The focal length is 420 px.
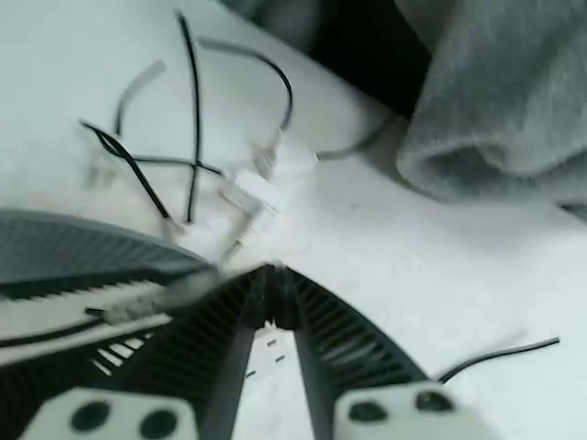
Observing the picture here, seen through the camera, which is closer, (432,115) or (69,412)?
(69,412)

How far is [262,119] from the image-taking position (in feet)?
1.30

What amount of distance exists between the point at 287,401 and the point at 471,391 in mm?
132

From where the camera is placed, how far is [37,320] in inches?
10.61

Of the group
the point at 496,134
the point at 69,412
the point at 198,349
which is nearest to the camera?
the point at 69,412

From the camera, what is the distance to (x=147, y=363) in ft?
0.29

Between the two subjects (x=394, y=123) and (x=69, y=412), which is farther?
(x=394, y=123)

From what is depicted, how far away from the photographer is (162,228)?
0.32 metres

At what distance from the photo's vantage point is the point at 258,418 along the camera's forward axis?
0.27m

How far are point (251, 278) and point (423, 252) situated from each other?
252mm

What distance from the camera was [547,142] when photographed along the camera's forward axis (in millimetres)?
281

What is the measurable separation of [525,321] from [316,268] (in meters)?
0.17

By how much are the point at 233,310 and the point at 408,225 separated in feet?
0.90

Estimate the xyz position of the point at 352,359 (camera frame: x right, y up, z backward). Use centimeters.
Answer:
(1.4, -3.2, -9.1)

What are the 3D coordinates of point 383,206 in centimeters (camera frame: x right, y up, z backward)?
(8.3, 0.7, -36.2)

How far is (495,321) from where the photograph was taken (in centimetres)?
32.6

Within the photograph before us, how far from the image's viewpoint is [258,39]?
1.498 ft

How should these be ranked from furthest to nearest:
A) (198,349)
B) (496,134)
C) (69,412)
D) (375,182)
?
(375,182) → (496,134) → (198,349) → (69,412)

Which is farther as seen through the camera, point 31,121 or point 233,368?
point 31,121

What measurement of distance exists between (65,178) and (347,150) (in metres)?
0.24

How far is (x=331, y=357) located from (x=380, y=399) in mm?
17

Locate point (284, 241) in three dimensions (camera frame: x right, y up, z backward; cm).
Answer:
(-0.3, -2.2, -32.9)

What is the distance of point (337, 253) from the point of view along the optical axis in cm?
33.1
